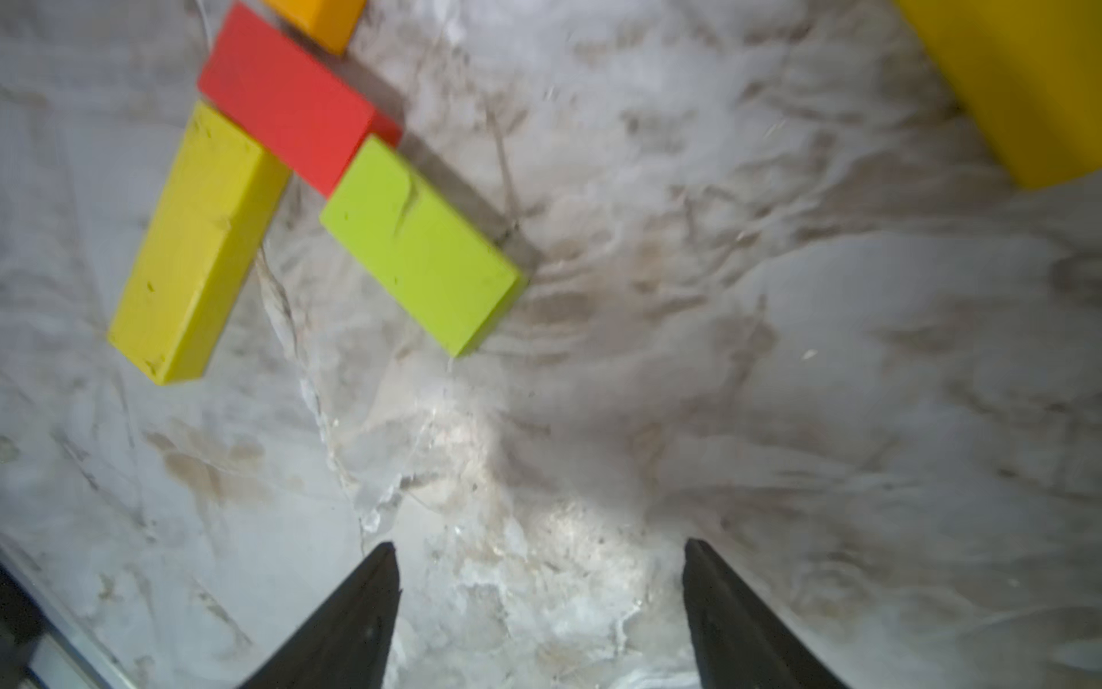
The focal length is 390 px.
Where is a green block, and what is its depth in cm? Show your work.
Location: (420, 246)
Opposite edges: (343, 177), (492, 319)
Size in the image = √((492 − 343)² + (319 − 177)²) = 206 px
True size ≈ 6.1 cm
Distance = focal length × true size / size in the image = 390 × 6.1 / 206 = 11.5 cm
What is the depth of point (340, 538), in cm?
14.4
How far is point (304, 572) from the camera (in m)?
0.148
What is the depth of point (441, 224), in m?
0.111
